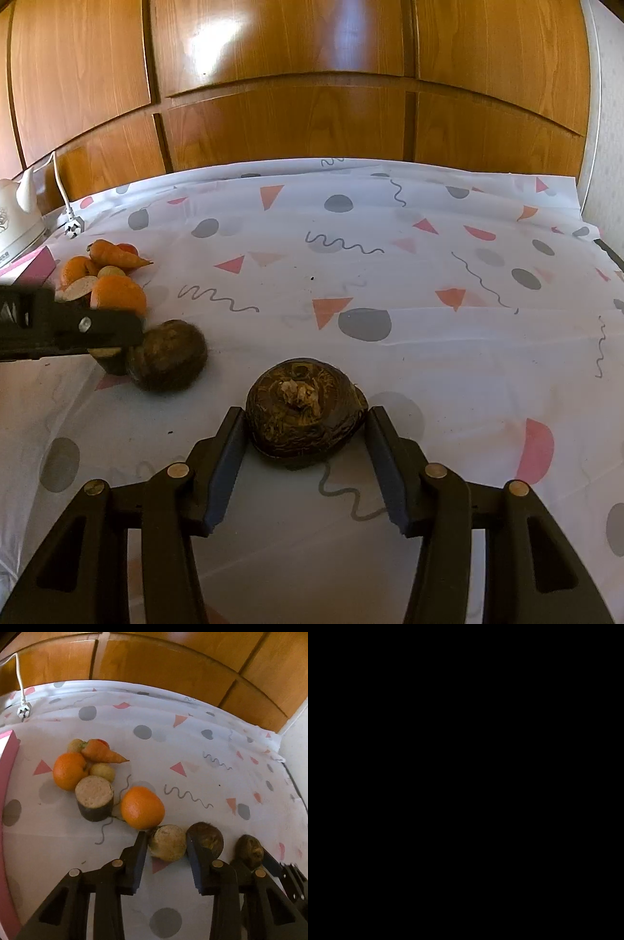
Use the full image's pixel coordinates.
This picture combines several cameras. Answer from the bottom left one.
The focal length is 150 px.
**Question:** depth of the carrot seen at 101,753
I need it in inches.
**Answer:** 5 inches

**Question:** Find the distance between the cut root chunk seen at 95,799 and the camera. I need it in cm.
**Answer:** 11 centimeters

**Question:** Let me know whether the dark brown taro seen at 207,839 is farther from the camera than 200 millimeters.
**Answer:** no

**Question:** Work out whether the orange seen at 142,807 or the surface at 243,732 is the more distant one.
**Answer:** the surface at 243,732

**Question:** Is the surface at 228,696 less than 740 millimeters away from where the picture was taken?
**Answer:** yes

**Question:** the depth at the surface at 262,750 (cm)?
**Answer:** 33 centimeters

